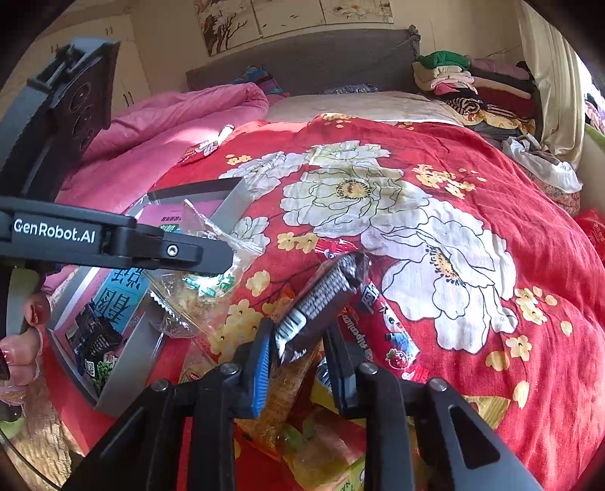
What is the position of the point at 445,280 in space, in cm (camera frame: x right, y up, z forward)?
(10.6, -1.2, 14.5)

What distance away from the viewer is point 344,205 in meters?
0.236

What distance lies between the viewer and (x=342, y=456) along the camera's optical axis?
3.50 inches

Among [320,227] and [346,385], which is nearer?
[346,385]

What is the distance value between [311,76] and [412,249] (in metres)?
1.969

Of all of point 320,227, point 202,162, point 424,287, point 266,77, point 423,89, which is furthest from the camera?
point 266,77

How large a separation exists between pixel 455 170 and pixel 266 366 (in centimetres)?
35.3

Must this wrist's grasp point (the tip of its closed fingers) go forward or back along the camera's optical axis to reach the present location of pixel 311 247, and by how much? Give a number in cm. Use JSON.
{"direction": "forward", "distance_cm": 6.4}

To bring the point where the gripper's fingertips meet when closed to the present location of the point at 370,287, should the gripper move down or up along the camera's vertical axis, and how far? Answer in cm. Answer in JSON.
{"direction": "up", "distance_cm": 2.3}

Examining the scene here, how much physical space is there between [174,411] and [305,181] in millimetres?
291

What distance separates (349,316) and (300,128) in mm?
583

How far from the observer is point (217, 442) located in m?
0.045

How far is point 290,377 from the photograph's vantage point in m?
0.113

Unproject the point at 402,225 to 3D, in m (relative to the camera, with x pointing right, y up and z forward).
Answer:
(0.086, 0.033, 0.181)

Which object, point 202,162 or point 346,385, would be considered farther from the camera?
point 202,162

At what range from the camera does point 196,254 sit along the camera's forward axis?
0.108 m

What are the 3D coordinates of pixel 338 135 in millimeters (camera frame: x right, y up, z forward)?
(83, 273, 433)

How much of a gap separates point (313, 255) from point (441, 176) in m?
0.225

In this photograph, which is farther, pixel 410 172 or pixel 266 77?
pixel 266 77

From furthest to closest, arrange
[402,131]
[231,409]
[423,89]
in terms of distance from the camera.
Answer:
[423,89]
[402,131]
[231,409]

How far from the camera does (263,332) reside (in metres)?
0.103

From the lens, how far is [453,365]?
11.1 cm

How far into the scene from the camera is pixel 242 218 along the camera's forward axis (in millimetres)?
272

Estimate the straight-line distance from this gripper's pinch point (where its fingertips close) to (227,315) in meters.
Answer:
0.070

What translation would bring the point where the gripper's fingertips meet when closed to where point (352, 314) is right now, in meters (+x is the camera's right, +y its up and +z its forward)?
(0.030, 0.006, 0.005)

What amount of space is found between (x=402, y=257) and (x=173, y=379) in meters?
0.195

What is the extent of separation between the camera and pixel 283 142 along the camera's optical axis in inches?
18.77
